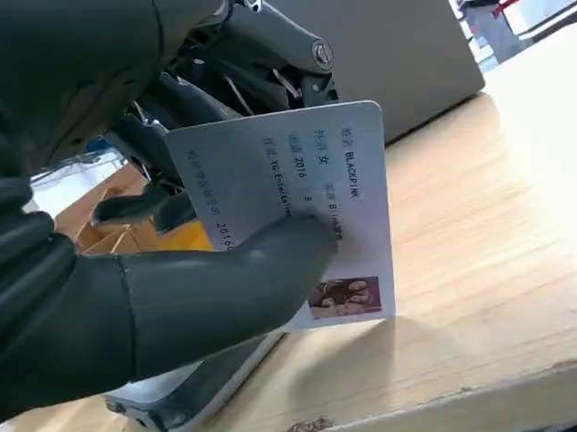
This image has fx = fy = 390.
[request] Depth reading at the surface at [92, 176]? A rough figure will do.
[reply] The camera is 743 millimeters from the surface at [92, 176].
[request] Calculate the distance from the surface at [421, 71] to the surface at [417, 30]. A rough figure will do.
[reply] Estimated: 42 millimeters.
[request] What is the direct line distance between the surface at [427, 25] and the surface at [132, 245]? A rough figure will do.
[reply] I'd say 356 millimeters.
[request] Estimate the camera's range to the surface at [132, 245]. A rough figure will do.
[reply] About 272 millimeters from the camera.
